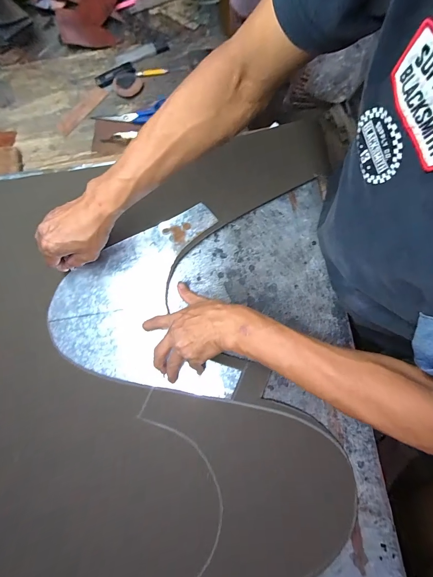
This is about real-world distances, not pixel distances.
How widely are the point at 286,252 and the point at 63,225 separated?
325mm

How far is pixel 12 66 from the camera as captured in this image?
1.851ft

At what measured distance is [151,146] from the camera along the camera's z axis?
32.2 cm

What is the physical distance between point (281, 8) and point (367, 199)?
0.561 ft

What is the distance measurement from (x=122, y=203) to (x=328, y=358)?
300mm

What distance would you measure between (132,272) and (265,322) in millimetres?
243

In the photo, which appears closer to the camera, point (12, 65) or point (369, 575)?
point (369, 575)

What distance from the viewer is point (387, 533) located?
1.213 feet

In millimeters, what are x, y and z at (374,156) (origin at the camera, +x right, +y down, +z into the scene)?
(134, -112, 232)

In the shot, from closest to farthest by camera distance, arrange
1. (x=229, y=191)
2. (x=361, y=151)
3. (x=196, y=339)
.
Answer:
(x=361, y=151)
(x=196, y=339)
(x=229, y=191)

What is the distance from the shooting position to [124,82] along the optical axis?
0.537m

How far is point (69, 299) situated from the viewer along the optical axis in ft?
1.420

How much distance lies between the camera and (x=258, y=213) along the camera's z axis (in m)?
0.459

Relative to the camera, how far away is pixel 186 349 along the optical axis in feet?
1.129

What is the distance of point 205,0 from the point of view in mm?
605

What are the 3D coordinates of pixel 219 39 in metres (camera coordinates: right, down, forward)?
(0.006, -0.531, 0.583)

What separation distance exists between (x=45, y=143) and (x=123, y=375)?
1.514ft

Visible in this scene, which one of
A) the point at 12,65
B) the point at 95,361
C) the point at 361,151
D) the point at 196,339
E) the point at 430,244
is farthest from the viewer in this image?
the point at 12,65

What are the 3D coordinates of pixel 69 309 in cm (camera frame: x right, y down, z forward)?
(-23.2, 3.3, 43.1)

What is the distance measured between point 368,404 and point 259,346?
11.5 cm

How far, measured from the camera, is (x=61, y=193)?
702 mm

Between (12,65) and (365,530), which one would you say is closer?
(365,530)

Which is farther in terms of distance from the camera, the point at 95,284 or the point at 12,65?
the point at 12,65
